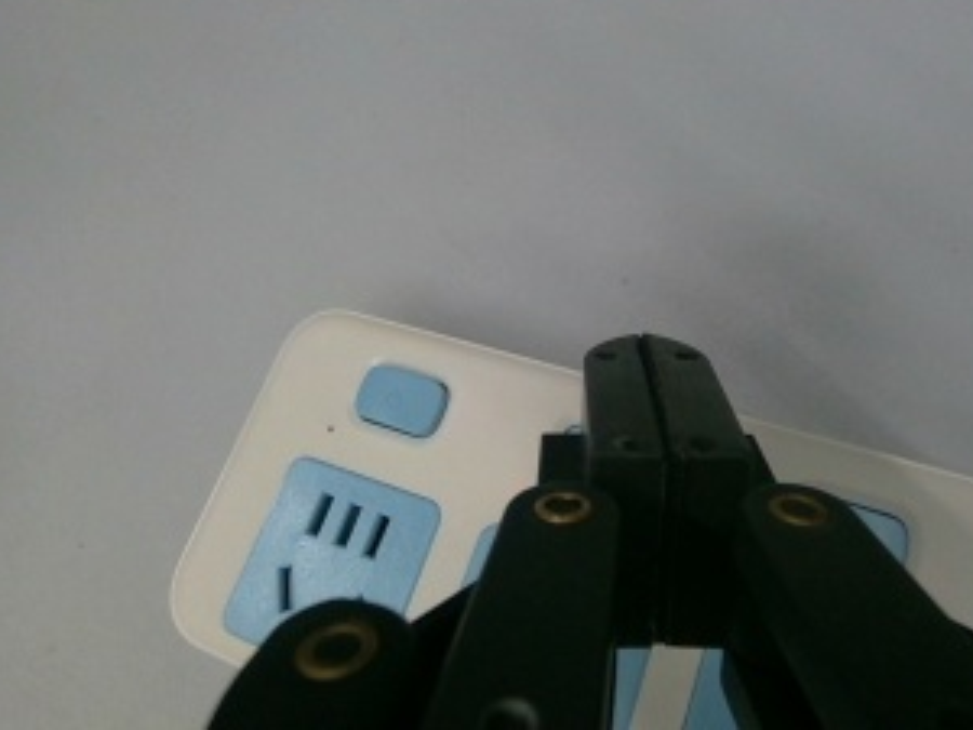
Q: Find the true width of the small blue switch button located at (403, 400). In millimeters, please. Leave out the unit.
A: 12
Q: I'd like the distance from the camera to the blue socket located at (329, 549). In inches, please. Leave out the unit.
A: 5.1
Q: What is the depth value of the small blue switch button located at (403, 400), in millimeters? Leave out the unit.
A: 138
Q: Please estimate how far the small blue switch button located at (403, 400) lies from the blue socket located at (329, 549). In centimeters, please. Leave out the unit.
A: 3.1
